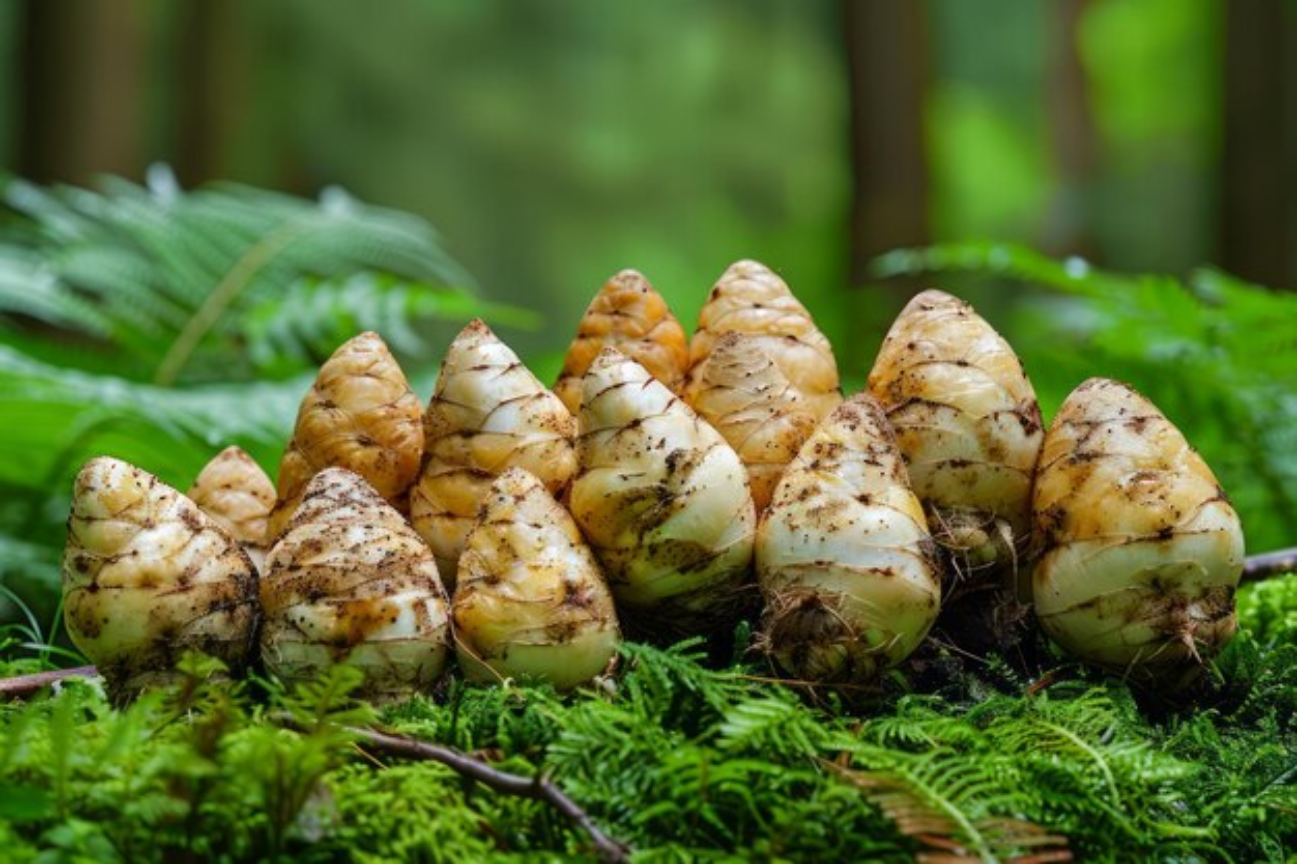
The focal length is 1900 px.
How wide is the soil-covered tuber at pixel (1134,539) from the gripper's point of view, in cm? 5.9 cm
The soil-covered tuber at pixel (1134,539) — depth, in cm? 54.9 cm
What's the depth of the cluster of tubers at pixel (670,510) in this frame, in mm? 543 mm
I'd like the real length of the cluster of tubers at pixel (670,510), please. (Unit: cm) 33.3 cm
